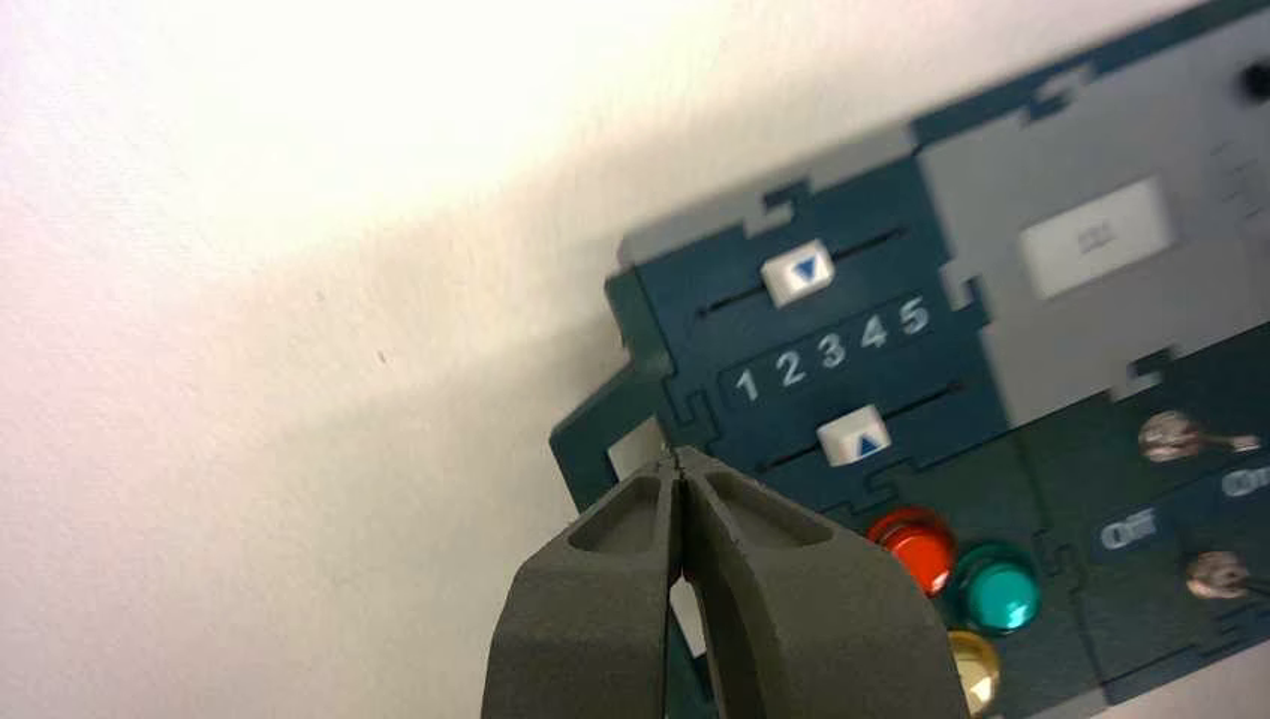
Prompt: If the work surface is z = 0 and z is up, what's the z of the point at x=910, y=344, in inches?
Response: 3.5

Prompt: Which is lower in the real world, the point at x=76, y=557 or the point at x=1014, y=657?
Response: point at x=76, y=557

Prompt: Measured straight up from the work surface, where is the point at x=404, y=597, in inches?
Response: 0.0

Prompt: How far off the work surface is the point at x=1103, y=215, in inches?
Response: 3.4

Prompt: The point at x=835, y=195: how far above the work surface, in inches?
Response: 3.5

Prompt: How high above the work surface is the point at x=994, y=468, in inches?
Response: 3.5

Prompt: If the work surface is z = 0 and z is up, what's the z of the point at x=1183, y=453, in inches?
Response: 3.5

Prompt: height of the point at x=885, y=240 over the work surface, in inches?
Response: 3.5

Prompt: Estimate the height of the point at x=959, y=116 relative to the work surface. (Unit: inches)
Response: 3.4

